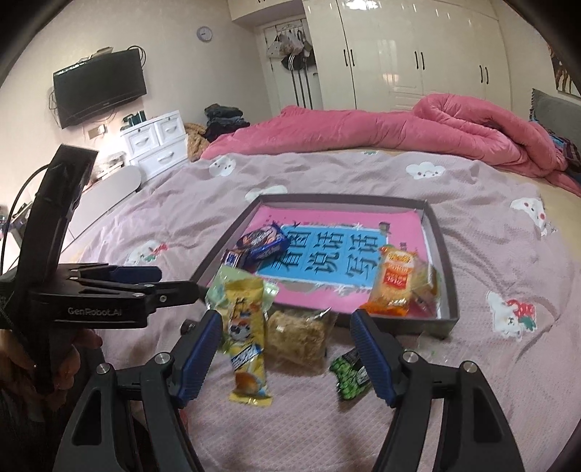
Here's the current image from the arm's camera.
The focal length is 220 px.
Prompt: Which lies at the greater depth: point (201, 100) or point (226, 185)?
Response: point (201, 100)

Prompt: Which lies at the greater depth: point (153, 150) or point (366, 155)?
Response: point (153, 150)

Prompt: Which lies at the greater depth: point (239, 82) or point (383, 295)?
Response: point (239, 82)

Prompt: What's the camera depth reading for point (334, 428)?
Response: 135 millimeters

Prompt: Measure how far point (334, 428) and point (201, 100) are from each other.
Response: 2583 millimeters

